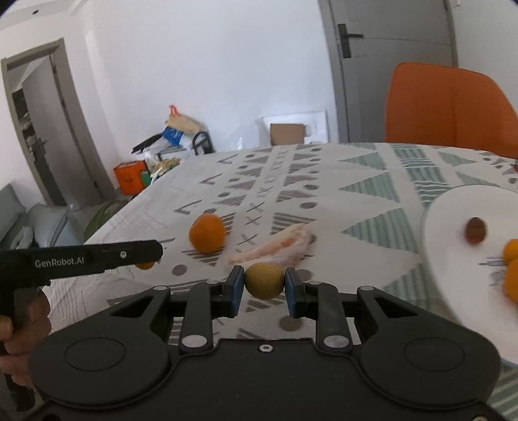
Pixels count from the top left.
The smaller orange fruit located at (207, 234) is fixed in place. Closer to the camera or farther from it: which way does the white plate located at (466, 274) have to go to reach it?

Farther.

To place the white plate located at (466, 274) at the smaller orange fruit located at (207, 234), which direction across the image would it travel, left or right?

Left.

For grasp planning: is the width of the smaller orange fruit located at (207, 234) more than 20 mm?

Yes.

